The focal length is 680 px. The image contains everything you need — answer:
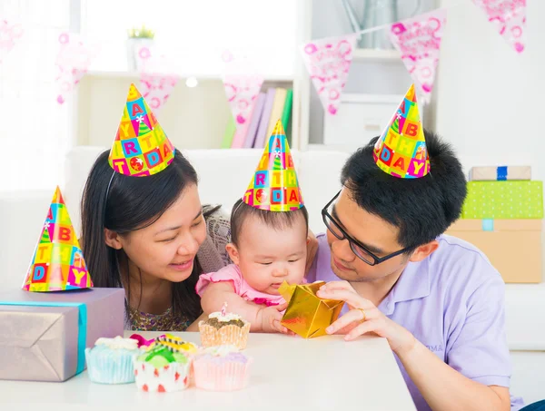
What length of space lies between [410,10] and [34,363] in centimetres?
304

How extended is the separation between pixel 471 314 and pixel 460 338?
53mm

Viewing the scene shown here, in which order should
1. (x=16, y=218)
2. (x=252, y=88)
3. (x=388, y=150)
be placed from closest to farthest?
(x=388, y=150) → (x=16, y=218) → (x=252, y=88)

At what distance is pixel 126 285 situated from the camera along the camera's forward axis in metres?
1.65

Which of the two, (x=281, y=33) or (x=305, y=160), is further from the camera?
(x=281, y=33)

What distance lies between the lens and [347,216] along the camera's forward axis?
1352 millimetres

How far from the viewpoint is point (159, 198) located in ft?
4.74

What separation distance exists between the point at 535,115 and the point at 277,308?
247cm

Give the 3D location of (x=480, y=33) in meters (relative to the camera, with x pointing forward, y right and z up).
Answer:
(3.23, 0.99, 0.82)

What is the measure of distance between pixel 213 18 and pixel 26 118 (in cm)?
106

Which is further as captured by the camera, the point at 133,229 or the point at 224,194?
the point at 224,194

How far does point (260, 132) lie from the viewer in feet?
10.5

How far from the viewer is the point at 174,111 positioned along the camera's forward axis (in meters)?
3.40

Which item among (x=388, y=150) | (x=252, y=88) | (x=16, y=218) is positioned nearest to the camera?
(x=388, y=150)

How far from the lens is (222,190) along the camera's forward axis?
2373mm

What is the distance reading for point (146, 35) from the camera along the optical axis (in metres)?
3.23

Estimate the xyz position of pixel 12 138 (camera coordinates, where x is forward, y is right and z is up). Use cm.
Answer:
(305, -116, 30)

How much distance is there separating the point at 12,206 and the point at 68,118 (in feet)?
3.50

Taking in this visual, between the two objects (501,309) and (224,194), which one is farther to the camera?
(224,194)

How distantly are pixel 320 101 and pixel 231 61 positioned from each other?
0.60 meters

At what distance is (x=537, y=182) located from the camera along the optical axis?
2.67 meters

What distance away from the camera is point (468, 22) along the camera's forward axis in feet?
10.6

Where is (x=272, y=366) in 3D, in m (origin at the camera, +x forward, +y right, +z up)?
(0.92, 0.00, -0.22)
